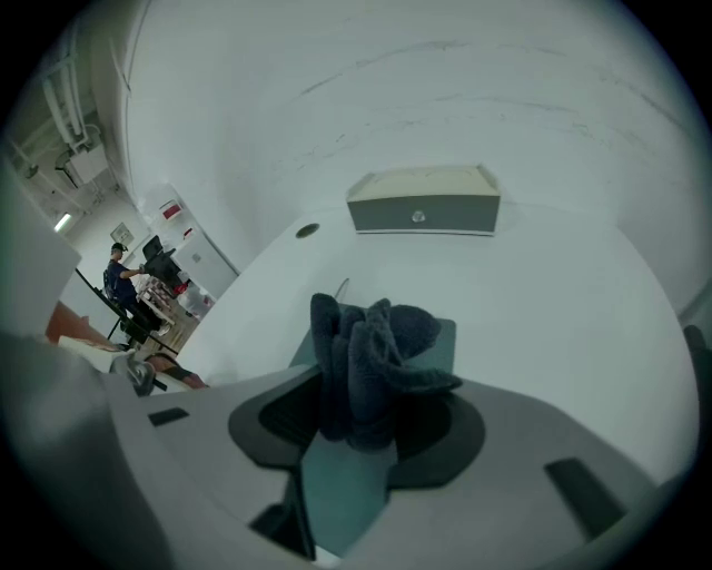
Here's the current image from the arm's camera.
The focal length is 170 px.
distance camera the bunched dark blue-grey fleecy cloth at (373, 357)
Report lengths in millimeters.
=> 82
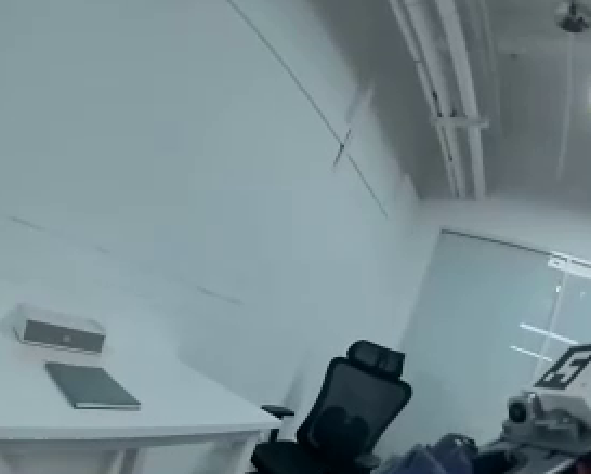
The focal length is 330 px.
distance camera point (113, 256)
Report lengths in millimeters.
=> 996
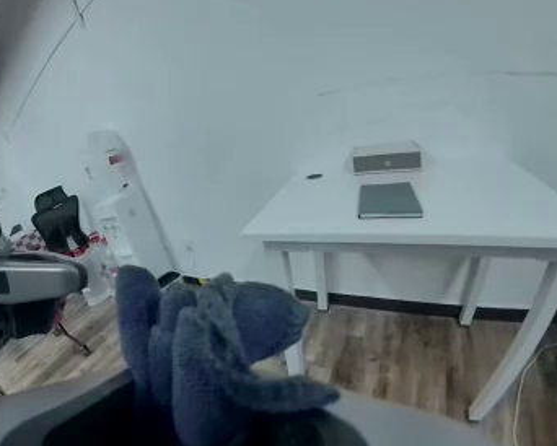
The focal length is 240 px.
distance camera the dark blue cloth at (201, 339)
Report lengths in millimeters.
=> 78
